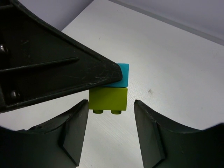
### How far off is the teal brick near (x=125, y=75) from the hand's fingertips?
approx. 4.8 cm

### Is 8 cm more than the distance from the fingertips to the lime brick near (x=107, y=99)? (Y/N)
Y

